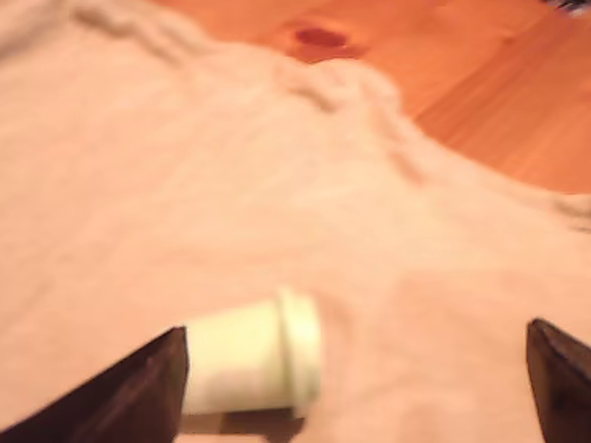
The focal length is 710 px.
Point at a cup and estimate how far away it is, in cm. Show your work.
Position in the image: (252, 354)
Opposite edges: (251, 409), (254, 304)
Size in the image = √((254 − 251)² + (409 − 304)²) = 105 px
Real size ≈ 2.8 cm
Distance from the camera = focal length × real size / size in the image = 710 × 2.8 / 105 = 18.9 cm
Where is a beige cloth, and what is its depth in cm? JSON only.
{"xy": [63, 173], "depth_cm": 25.5}
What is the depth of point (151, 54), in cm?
31.1
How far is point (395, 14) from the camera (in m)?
0.40
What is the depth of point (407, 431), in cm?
20.7
